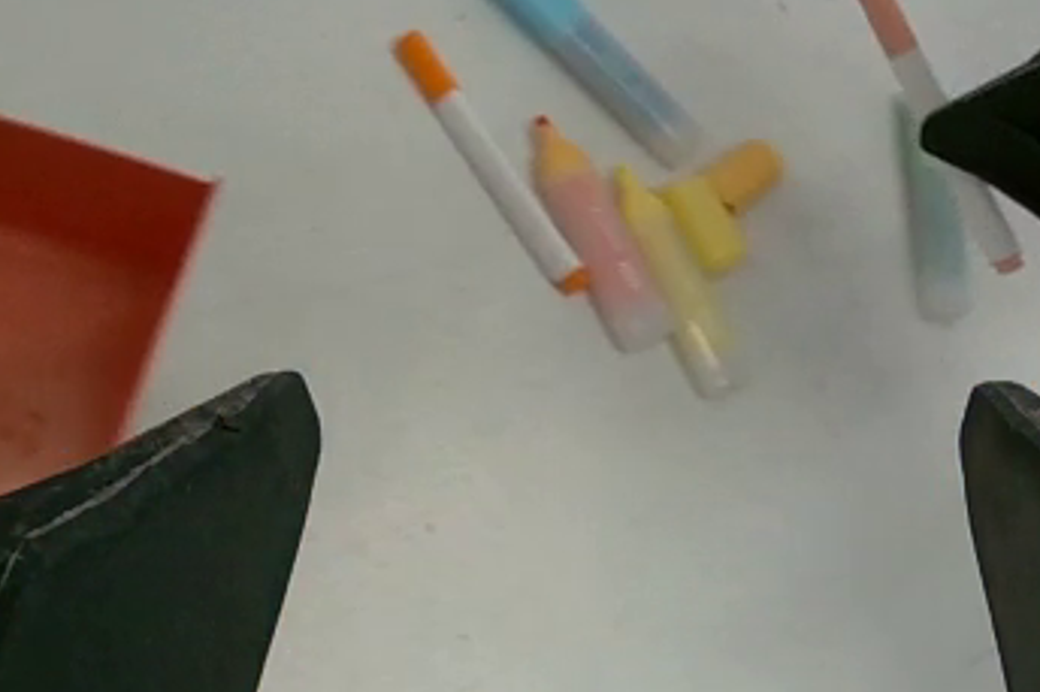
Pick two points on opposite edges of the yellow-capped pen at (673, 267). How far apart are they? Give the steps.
Actual size ~ 9.5 cm
Edges: (637, 177), (722, 390)
Apparent size = sqrt((722 - 637)**2 + (390 - 177)**2) = 229 px
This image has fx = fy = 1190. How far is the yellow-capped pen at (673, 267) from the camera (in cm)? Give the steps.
Depth = focal length * actual size / apparent size = 1190 * 9.5 / 229 = 49.4 cm
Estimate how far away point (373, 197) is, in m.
0.448
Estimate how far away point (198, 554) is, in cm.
11.7
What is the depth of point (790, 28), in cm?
58.0
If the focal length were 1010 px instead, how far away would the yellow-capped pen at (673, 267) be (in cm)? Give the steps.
Depth = focal length * actual size / apparent size = 1010 * 9.5 / 229 = 41.9 cm
